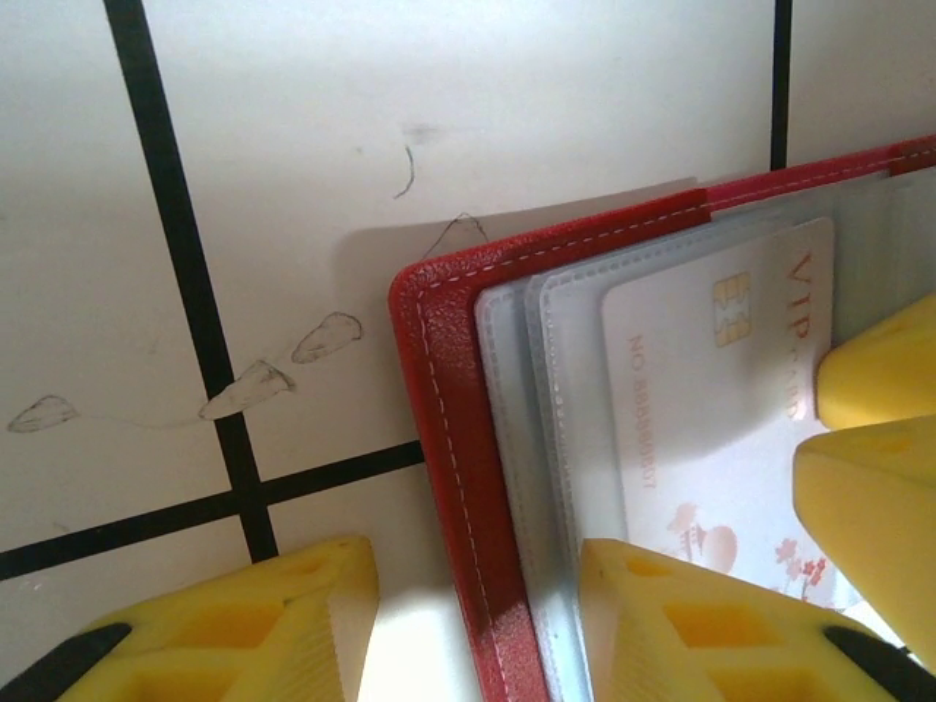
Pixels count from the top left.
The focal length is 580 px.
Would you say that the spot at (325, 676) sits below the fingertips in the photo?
Yes.
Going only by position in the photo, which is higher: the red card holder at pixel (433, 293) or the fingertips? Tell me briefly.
In the photo, the red card holder at pixel (433, 293) appears higher than the fingertips.
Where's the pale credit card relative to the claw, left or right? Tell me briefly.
right
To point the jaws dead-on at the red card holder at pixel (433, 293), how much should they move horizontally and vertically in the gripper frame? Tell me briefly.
Go 0.006 m to the left and 0.045 m up.
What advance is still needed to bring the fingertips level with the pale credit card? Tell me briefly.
It's 0.019 m.
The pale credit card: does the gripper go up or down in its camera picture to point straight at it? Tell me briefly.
Move the hand up.
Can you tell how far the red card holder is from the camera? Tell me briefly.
0.079 m from the camera.
